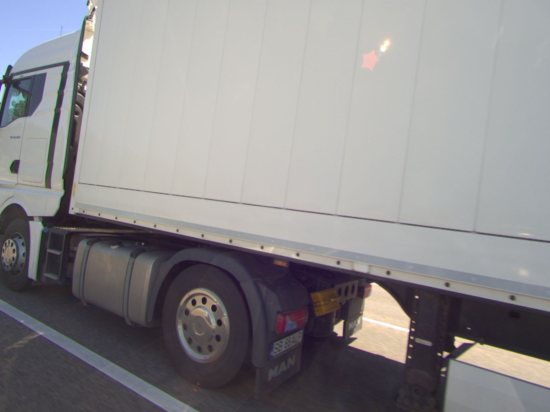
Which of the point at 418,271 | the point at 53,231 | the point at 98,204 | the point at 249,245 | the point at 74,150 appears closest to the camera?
the point at 418,271

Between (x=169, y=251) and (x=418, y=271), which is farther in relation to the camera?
(x=169, y=251)

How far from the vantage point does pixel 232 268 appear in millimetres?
3114

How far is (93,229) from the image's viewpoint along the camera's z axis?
147 inches

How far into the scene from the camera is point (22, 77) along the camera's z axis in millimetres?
4477

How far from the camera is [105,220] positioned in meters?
3.63

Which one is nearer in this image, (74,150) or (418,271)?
(418,271)

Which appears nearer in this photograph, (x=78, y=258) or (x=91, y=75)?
(x=78, y=258)

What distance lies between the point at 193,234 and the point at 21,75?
352cm

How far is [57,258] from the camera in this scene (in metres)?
4.18

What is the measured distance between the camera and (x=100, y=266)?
363 centimetres

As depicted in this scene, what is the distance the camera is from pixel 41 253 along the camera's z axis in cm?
440

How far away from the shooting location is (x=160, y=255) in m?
3.42

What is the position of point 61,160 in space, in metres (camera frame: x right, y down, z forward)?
(-2.58, -0.53, 4.21)

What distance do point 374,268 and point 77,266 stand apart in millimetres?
3292

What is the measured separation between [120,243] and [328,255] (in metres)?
2.68

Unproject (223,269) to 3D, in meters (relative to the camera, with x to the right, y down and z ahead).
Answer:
(-0.47, 0.55, 3.05)

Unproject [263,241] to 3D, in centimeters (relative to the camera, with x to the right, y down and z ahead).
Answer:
(-8, 26, 248)

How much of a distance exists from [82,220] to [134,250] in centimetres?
77

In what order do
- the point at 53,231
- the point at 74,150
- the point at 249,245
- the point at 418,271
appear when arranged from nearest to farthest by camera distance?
the point at 418,271 < the point at 249,245 < the point at 74,150 < the point at 53,231

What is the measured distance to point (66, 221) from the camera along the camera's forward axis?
400 cm

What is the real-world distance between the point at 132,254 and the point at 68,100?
7.18 feet

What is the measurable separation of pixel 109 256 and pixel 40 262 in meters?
1.30
